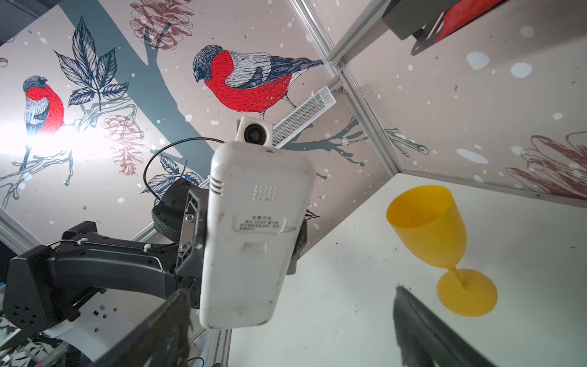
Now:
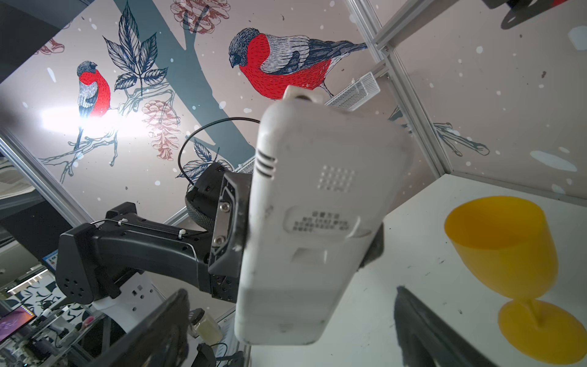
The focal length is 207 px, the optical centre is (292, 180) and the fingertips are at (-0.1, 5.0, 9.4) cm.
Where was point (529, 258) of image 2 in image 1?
[443, 230]
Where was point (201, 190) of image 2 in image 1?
[168, 204]
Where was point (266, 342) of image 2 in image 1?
[226, 325]
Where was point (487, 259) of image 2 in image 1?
[417, 235]
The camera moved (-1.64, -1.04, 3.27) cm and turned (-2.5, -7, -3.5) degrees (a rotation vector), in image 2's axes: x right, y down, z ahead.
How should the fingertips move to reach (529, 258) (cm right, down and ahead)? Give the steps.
Match in image 1: (443, 230)
Lens distortion: small
With the camera's turn undone = (443, 230) rotated by (2.5, 7, 3.5) degrees = (480, 236)
Disparity in x = 480 - 529 = -49 px
Pixels from centre = 480 - 292 = 188 px
Depth = (focal length * move right - pixels from centre * move ahead) / disparity = (207 * (-1.64) - 188 * 3.27) / (-49) = (-339.48 - 614.76) / (-49) = -954.24 / (-49) = 19.5 cm
Right of the camera ≈ 22.4 cm
Down from the camera ≈ 6.9 cm
Offset = (right, down, depth) - fingertips = (22.4, 6.9, 19.5) - (-0.1, 5.0, 9.4) = (22.5, 1.9, 10.1) cm
Between the fingers? no
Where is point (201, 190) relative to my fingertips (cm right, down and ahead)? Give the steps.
Match in image 1: (168, 204)
Lens distortion: small
With the camera's turn undone = (168, 204) rotated by (2.5, 7, 3.5) degrees = (200, 187)
Disparity in y = 187 - 190 = -3 px, too small to triangulate
Estimated depth ≈ 22.3 cm
Right of the camera = (x - centre x) * depth / focal length = (201 - 292) * 22.3 / 207 = -9.8 cm
Down from the camera = (y - centre y) * depth / focal length = (190 - 180) * 22.3 / 207 = 1.1 cm
Offset = (right, down, depth) - fingertips = (-9.8, 1.1, 22.3) - (-0.1, 5.0, 9.4) = (-9.7, -3.9, 12.9) cm
Between the fingers? no
